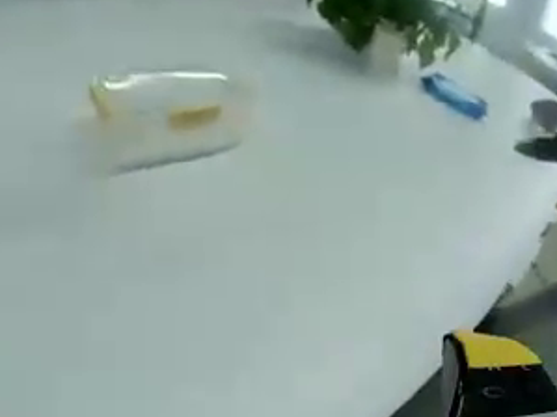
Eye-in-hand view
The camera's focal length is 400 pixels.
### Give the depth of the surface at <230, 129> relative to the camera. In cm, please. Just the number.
48.3

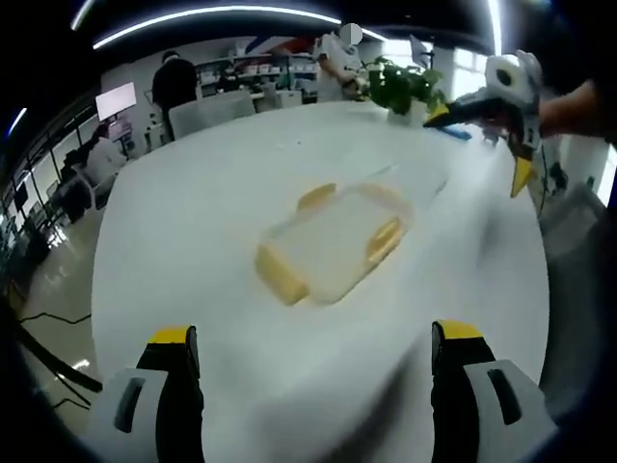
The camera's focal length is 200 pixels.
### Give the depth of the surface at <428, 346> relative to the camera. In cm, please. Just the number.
12.8

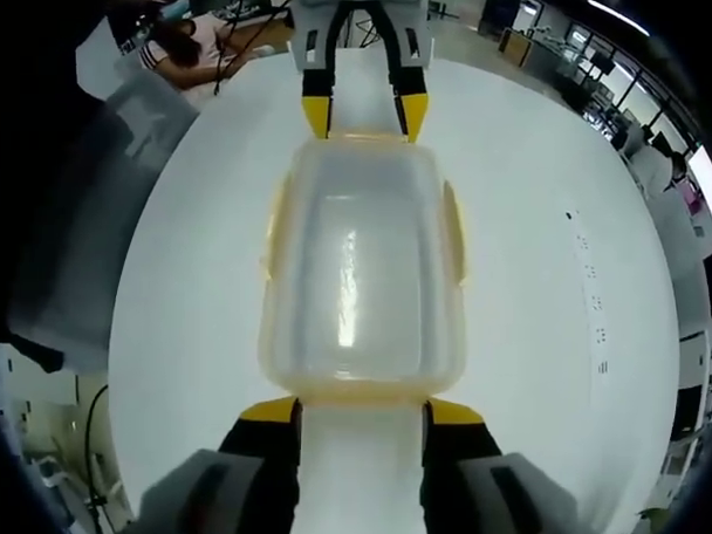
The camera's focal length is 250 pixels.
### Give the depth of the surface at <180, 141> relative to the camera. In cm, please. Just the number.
28.9

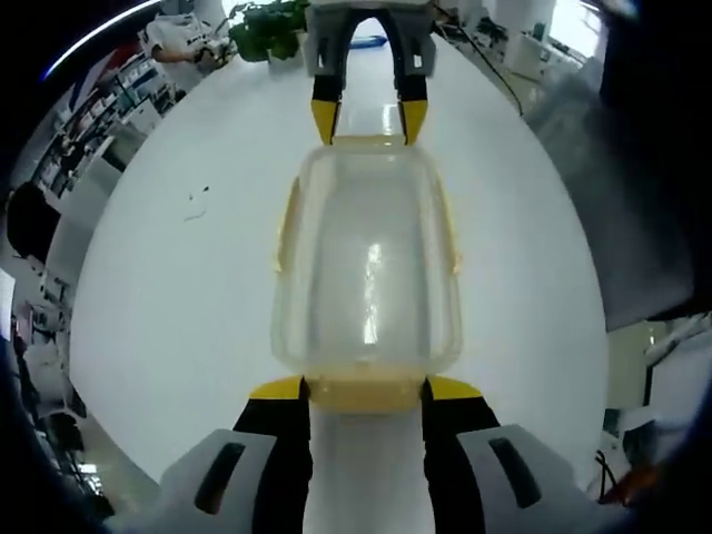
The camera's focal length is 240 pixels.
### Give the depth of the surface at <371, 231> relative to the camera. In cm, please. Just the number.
22.5

